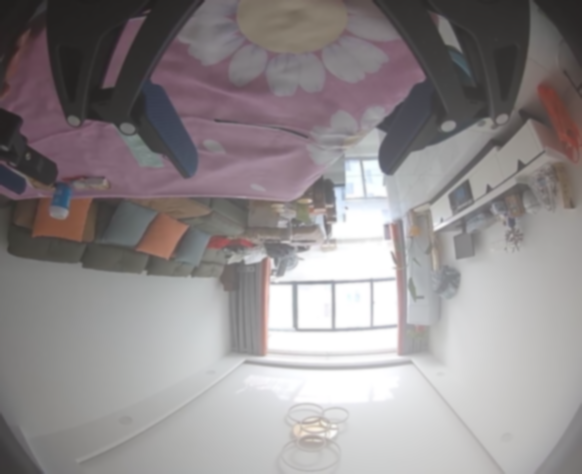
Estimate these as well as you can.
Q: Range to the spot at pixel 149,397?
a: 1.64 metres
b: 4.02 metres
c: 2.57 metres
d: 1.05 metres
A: a
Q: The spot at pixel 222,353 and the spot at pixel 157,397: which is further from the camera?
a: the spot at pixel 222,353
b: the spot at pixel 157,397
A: a
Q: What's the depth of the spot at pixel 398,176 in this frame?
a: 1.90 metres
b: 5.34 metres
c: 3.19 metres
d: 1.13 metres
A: a
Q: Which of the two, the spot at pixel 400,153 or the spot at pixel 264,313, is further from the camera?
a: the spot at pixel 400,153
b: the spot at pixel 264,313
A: b
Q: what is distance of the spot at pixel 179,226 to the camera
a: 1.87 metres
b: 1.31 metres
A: a
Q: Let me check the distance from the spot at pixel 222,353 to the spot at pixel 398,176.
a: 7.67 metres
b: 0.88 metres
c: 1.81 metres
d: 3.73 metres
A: d
